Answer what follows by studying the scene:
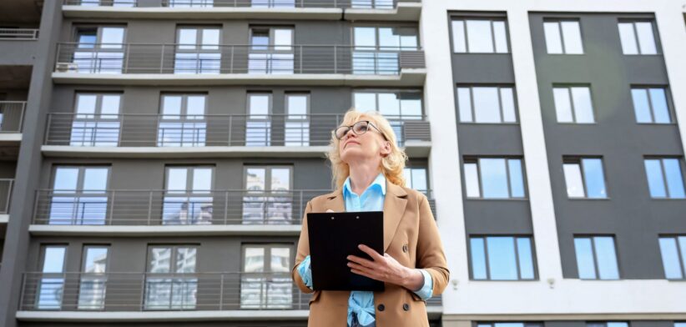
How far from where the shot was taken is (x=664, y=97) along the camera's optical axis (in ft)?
94.1

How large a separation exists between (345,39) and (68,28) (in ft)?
37.9

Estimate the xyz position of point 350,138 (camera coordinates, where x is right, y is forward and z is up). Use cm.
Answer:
(4, 413, 14)

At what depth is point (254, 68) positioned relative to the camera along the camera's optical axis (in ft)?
95.3

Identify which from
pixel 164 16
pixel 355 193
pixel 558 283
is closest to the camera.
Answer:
pixel 355 193

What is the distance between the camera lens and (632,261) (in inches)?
1004

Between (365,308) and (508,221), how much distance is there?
76.3 feet

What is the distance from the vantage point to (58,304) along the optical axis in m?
24.9

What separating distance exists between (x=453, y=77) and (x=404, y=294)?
25.2 meters

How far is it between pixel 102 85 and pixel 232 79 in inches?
209

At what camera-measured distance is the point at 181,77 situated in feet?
92.3

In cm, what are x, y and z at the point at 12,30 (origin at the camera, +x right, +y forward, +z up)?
(-1367, 2920, 551)

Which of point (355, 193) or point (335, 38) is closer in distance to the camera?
point (355, 193)

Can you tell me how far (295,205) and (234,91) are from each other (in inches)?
219

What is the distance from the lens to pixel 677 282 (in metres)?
25.3

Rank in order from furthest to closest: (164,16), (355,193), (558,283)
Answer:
(164,16) > (558,283) > (355,193)

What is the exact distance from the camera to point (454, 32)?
95.6 ft

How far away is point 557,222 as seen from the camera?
26.0 m

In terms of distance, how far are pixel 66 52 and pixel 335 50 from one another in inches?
431

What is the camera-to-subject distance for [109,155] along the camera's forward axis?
27.2 m

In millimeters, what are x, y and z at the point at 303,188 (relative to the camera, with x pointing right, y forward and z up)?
(-1529, 27203, -950)

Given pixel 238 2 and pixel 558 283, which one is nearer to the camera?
pixel 558 283

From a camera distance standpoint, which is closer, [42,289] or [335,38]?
[42,289]
